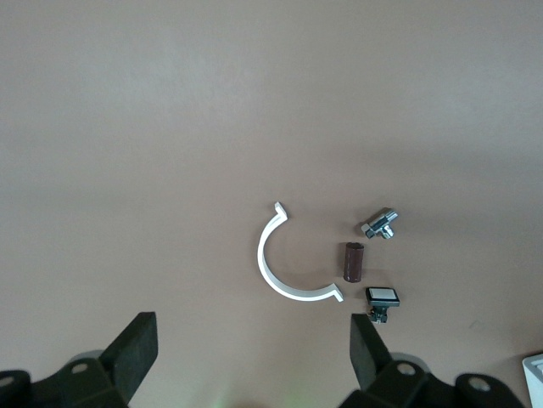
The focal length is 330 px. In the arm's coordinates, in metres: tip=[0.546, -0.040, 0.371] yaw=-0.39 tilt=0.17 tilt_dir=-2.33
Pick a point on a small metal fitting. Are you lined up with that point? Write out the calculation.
Small metal fitting: at (377, 225)
Going straight down, the gripper lands at: (282, 189)
Error right in the image ≈ 0.153 m
Error up in the image ≈ -0.056 m
Image right, in the arm's axes = (cos(yaw), sin(yaw)) = (cos(-0.39), sin(-0.39)) = (0.925, -0.380)
Image up, in the arm's axes = (-sin(yaw), cos(yaw)) = (0.380, 0.925)
Move = error right · image right + error up · image up = 0.153 · (0.925, -0.380) + (-0.056) · (0.380, 0.925) = (0.120, -0.110) m
Goal = tip + move = (0.546, -0.040) + (0.120, -0.110) = (0.666, -0.150) m
Distance to move = √(0.120² + (-0.110)²) = 0.163 m
Lined up (within 0.02 m)? 0.163 ≥ 0.02, so no
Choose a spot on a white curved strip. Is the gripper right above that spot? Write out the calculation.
White curved strip: at (331, 291)
Going straight down, the gripper lands at: (282, 189)
Error right in the image ≈ 0.082 m
Error up in the image ≈ -0.173 m
Image right, in the arm's axes = (cos(yaw), sin(yaw)) = (cos(-0.39), sin(-0.39)) = (0.925, -0.380)
Image up, in the arm's axes = (-sin(yaw), cos(yaw)) = (0.380, 0.925)
Move = error right · image right + error up · image up = 0.082 · (0.925, -0.380) + (-0.173) · (0.380, 0.925) = (0.010, -0.191) m
Goal = tip + move = (0.546, -0.040) + (0.010, -0.191) = (0.556, -0.231) m
Distance to move = √(0.010² + (-0.191)²) = 0.191 m
Lined up (within 0.02 m)? 0.191 ≥ 0.02, so no
